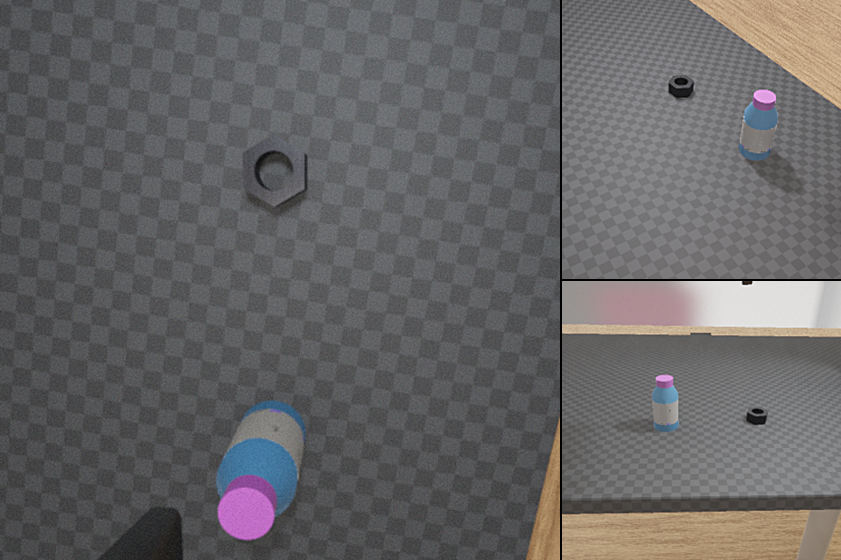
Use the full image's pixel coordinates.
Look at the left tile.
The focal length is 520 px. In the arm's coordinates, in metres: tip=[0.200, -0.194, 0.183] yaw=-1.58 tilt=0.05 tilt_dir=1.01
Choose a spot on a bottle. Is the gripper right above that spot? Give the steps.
Bottle: at (260, 469)
Spot straight below the gripper: (358, 289)
Gap right in the image: about -0.055 m
Gap up in the image: about -0.088 m
Image right, in the arm's axes = (cos(yaw), sin(yaw)) = (cos(-1.58), sin(-1.58)) = (-0.009, -1.000)
Image up, in the arm's axes = (-sin(yaw), cos(yaw)) = (1.000, -0.009)
Move = gap right * image right + gap up * image up = -0.055 * (-0.009, -1.000) + (-0.088) * (1.000, -0.009) = (-0.088, 0.056) m
Goal = tip + move = (0.200, -0.194) + (-0.088, 0.056) = (0.112, -0.138) m
Distance to move = sqrt((-0.088)^2 + 0.056^2) = 0.104 m
Lined up (within 0.02 m)? 0.104 >= 0.02, so no
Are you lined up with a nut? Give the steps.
Nut: at (255, 162)
Spot straight below the gripper: (358, 289)
Gap right in the image: about -0.065 m
Gap up in the image: about 0.083 m
Image right, in the arm's axes = (cos(yaw), sin(yaw)) = (cos(-1.58), sin(-1.58)) = (-0.009, -1.000)
Image up, in the arm's axes = (-sin(yaw), cos(yaw)) = (1.000, -0.009)
Move = gap right * image right + gap up * image up = -0.065 * (-0.009, -1.000) + 0.083 * (1.000, -0.009) = (0.084, 0.064) m
Goal = tip + move = (0.200, -0.194) + (0.084, 0.064) = (0.284, -0.130) m
Distance to move = sqrt(0.084^2 + 0.064^2) = 0.106 m
Lined up (within 0.02 m)? 0.106 >= 0.02, so no
